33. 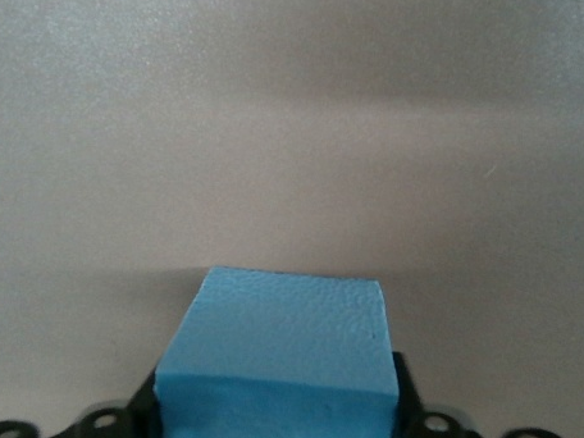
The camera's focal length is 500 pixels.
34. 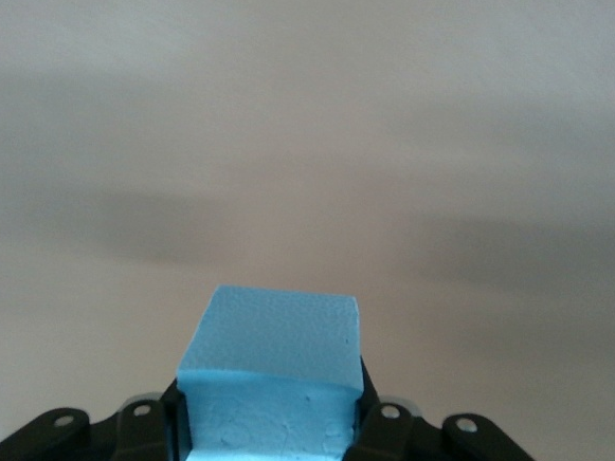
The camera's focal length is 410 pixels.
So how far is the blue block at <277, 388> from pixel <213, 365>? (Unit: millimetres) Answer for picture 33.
17 mm
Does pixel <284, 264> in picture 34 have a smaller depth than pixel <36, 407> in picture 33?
no
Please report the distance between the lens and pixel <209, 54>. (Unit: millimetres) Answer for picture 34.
333 mm
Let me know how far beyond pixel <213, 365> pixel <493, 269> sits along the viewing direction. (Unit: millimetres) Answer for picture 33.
34 mm
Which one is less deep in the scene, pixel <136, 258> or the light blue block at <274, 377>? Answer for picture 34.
the light blue block at <274, 377>
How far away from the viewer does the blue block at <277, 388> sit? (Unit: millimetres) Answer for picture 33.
122 mm
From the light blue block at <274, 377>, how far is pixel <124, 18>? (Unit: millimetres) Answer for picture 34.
328 mm
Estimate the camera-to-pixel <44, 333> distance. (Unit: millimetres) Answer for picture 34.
441 mm
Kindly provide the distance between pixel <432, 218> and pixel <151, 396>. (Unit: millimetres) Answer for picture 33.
95 mm
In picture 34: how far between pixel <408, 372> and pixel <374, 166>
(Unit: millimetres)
228 mm
